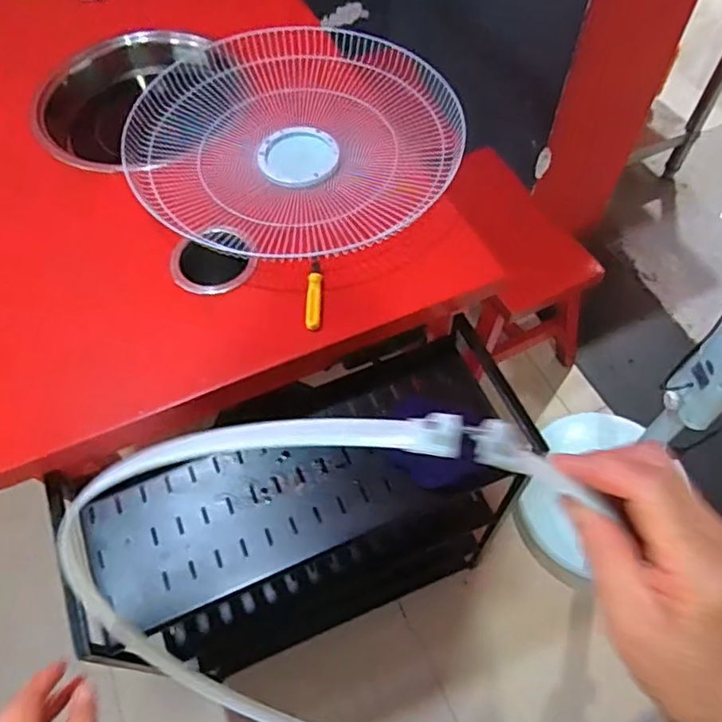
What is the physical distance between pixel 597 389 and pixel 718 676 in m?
1.328

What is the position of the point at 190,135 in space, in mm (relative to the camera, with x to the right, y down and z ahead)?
(-262, -349, 945)

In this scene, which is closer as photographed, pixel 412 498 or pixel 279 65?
pixel 412 498

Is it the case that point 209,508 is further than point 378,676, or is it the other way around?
point 378,676

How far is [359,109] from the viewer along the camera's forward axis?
983mm

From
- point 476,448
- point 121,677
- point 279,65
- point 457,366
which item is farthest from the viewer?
point 121,677

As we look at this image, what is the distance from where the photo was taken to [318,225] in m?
0.860

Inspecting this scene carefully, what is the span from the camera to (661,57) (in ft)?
4.205

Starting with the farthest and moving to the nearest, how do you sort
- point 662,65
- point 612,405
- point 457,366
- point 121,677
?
point 612,405
point 662,65
point 121,677
point 457,366

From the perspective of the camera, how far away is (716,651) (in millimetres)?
255

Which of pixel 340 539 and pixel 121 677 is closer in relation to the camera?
pixel 340 539

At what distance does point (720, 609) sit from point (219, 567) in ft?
1.975

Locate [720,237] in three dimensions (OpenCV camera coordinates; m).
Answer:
(1.052, -0.363, 1.794)

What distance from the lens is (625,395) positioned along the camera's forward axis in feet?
4.966

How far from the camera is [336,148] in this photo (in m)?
0.932

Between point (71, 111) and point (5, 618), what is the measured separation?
1058 millimetres

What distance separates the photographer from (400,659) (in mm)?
1235

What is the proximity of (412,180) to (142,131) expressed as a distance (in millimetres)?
413

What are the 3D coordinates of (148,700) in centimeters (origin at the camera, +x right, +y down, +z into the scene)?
(-40.1, 64.0, 115.7)

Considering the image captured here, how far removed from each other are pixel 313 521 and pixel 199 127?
62.7 cm

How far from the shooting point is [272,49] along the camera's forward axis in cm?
104.6

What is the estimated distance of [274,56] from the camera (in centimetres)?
104.2

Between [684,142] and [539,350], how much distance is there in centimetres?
75.7
